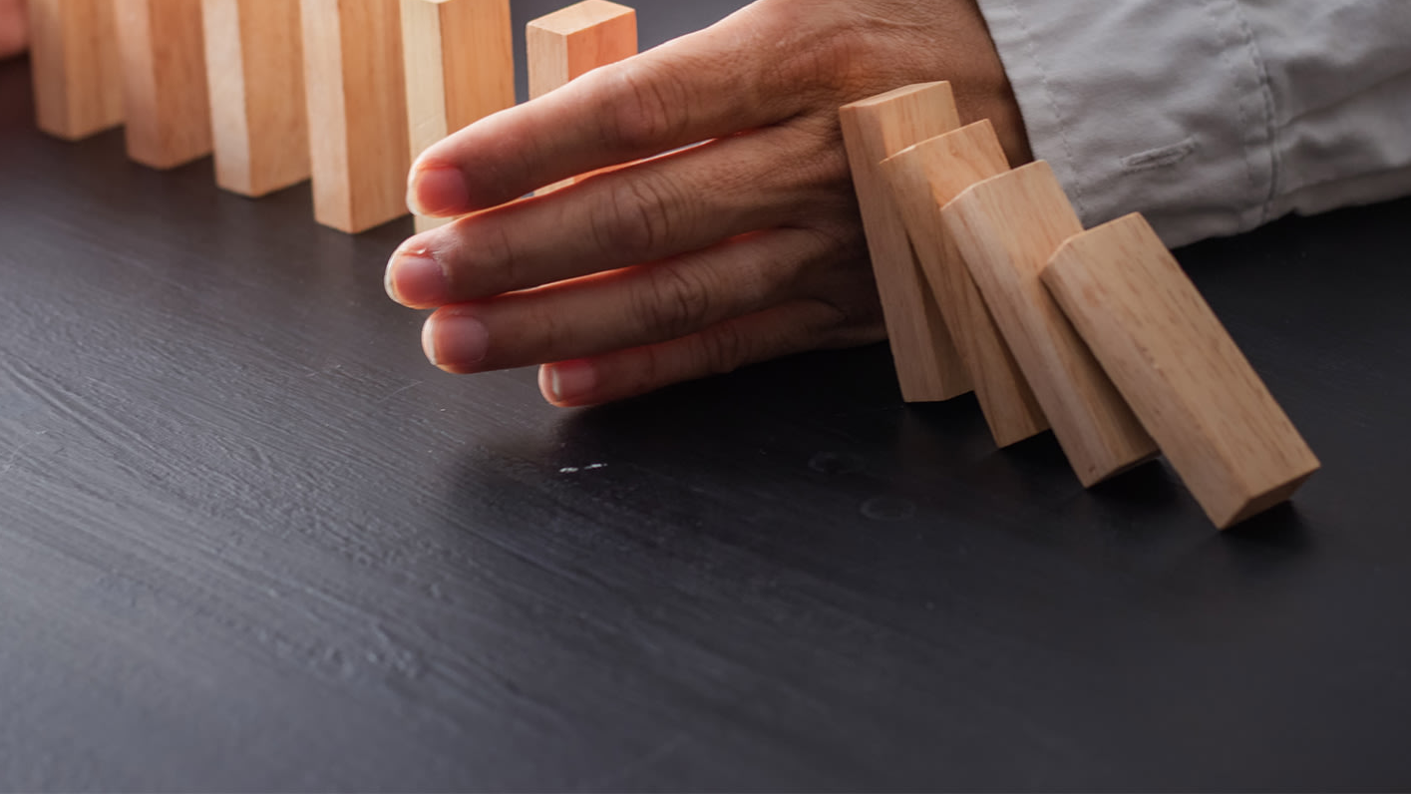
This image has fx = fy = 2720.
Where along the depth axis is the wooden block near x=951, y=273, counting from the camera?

Roughly 62.5 cm

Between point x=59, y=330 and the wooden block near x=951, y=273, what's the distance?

Roughly 22.2 cm

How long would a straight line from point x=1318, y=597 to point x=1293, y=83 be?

Roughly 18.2 cm

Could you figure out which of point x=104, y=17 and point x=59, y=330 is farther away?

Point x=104, y=17

